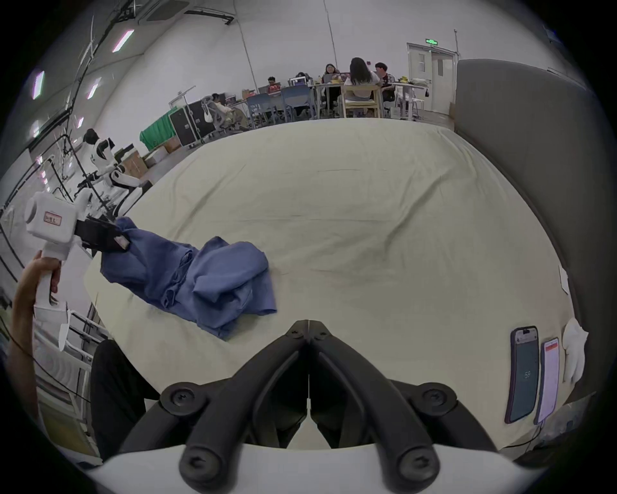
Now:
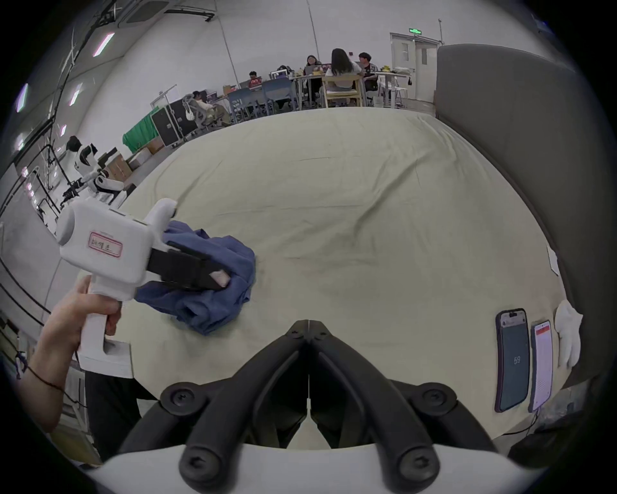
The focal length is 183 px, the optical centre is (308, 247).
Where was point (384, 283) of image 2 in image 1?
[413, 300]
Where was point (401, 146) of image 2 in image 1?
[424, 161]
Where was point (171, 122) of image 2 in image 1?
[189, 123]
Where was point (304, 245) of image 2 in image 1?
[335, 258]
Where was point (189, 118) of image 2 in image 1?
[207, 120]
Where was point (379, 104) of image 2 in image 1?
[396, 115]
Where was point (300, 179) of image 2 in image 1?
[327, 190]
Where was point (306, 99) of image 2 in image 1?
[323, 107]
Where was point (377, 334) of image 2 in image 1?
[405, 349]
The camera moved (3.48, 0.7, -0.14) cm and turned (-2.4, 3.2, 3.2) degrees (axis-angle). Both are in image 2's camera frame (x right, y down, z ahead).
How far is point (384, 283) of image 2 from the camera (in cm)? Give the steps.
Match in image 1: (413, 300)
Lens distortion: too large to triangulate
Depth ≈ 24.9 cm
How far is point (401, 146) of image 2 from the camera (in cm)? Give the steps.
Match in image 1: (424, 161)
Lens distortion: too large to triangulate
Depth ≈ 50.3 cm
